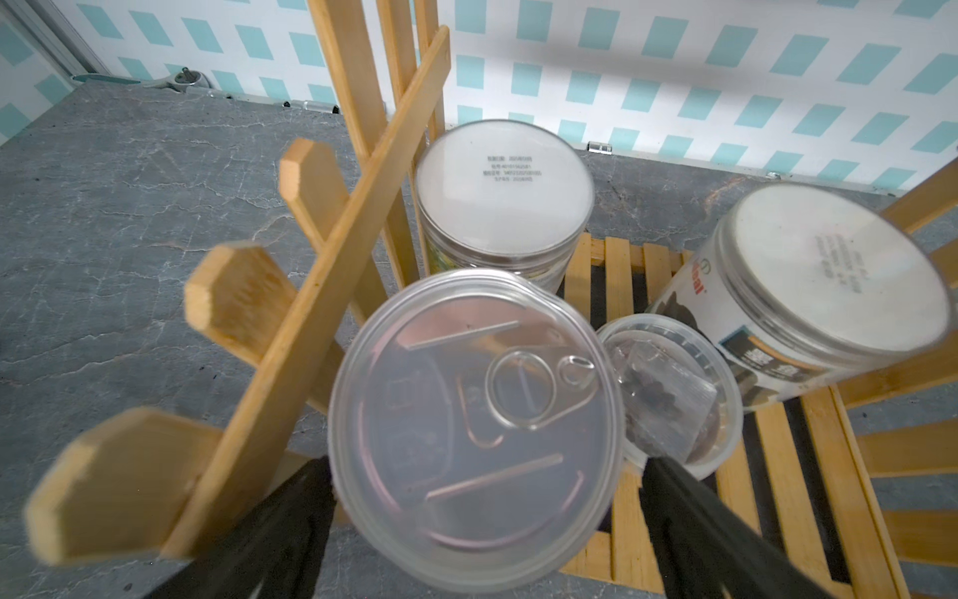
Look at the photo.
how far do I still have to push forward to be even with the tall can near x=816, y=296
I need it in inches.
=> I'd say 2 in.
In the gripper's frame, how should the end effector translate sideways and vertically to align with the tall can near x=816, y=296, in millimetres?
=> It's 134 mm to the right and 25 mm up.
